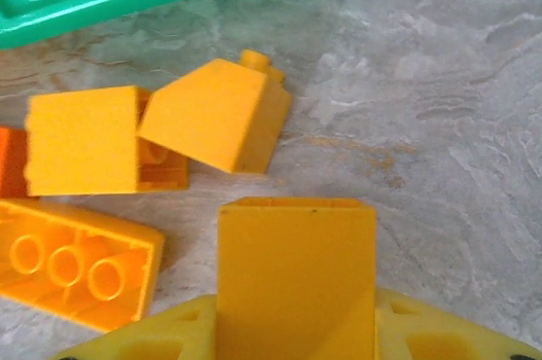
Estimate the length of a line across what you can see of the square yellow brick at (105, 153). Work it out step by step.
Real size: about 3.1 cm
Edge pixels: (102, 88), (107, 192)
Apparent size = sqrt((107 - 102)^2 + (192 - 88)^2) = 104 px
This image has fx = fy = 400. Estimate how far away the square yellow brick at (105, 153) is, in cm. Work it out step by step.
Depth = focal length * real size / apparent size = 400 * 3.1 / 104 = 11.9 cm
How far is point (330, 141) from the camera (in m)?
0.135
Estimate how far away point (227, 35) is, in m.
0.145
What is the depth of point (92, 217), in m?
0.142
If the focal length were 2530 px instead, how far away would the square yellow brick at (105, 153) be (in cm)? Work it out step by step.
Depth = focal length * real size / apparent size = 2530 * 3.1 / 104 = 75.4 cm
